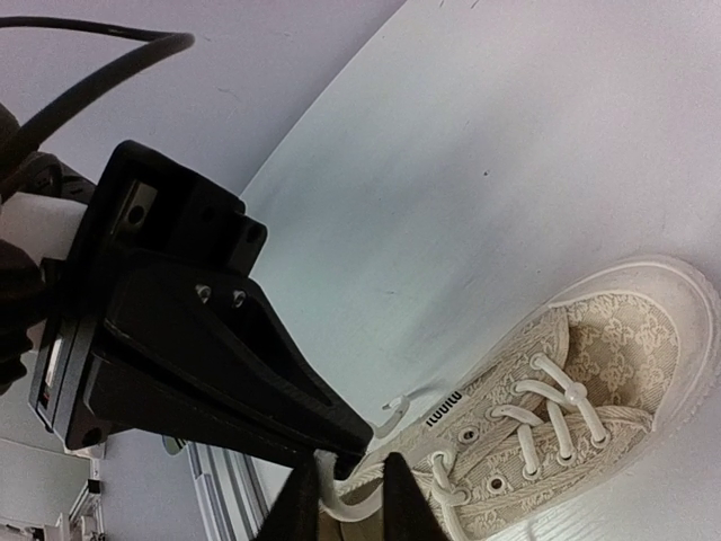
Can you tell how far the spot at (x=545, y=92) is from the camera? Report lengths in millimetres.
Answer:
266 millimetres.
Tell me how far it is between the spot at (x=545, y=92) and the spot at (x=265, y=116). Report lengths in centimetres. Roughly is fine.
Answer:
40 centimetres.
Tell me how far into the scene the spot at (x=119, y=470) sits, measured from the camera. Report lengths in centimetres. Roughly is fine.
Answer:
54 centimetres.
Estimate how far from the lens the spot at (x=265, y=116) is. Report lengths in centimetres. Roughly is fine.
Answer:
54 centimetres.
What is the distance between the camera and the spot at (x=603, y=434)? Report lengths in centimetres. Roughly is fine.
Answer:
13 centimetres.
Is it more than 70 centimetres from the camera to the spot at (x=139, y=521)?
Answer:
No.
